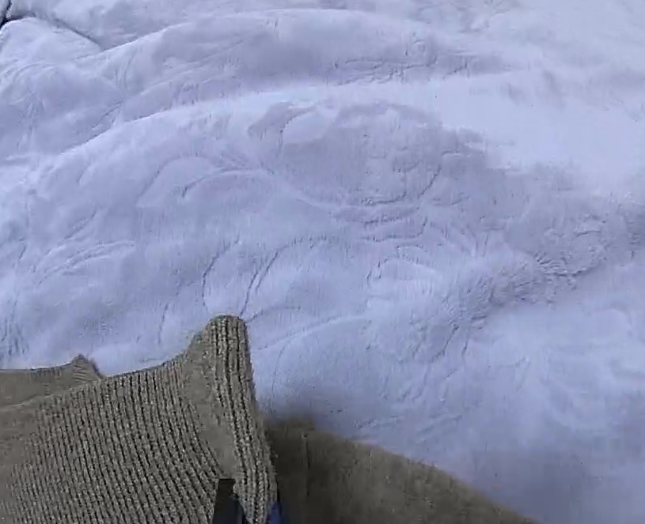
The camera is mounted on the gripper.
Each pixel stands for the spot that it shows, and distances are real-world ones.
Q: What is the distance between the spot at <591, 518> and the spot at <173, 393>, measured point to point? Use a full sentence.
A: From the spot at <591, 518> to the spot at <173, 393> it is 14.4 cm.
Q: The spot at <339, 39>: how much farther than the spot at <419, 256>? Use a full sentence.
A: The extra depth of the spot at <339, 39> over the spot at <419, 256> is 7.6 cm.
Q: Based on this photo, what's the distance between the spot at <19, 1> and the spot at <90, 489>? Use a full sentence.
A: The distance from the spot at <19, 1> to the spot at <90, 489> is 58.4 cm.
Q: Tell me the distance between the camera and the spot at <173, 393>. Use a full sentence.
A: The image puts the spot at <173, 393> at a depth of 13.8 cm.
